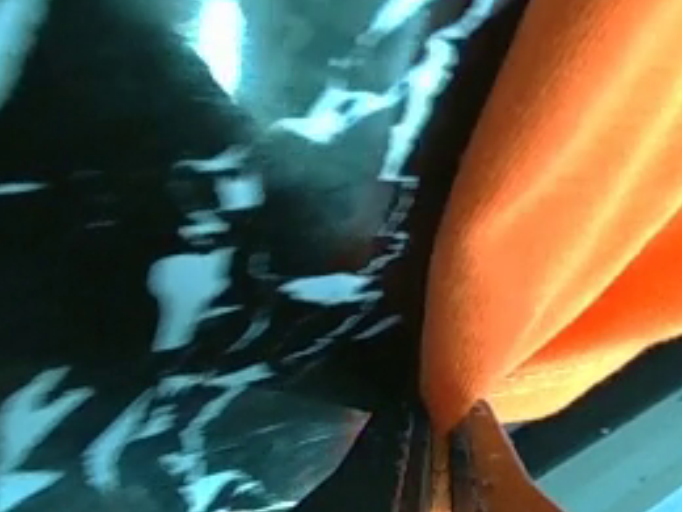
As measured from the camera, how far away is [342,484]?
0.104m

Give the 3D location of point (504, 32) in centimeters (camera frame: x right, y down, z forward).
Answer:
(1.6, -2.1, 9.7)

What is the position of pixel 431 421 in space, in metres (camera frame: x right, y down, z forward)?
(0.012, 0.022, 0.136)

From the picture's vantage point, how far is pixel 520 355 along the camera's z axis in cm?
12.6

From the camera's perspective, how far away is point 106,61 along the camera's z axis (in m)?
0.072

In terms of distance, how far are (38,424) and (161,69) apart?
0.041 m

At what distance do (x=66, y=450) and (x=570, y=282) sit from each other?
5.9 centimetres

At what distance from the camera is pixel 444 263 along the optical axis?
4.49 inches

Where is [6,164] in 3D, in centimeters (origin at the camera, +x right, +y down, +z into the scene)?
(-2.3, -0.6, 7.3)

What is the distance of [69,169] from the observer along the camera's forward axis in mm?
77

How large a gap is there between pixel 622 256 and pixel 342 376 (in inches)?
1.53

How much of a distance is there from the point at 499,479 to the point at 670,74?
0.152 ft

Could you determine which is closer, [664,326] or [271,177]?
[271,177]

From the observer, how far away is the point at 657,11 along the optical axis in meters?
0.094

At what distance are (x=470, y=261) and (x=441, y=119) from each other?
0.061ft

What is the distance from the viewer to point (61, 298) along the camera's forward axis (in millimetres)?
88

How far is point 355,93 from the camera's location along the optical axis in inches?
3.54

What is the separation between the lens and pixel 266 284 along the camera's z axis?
4.14 inches

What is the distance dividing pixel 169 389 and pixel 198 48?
45 mm
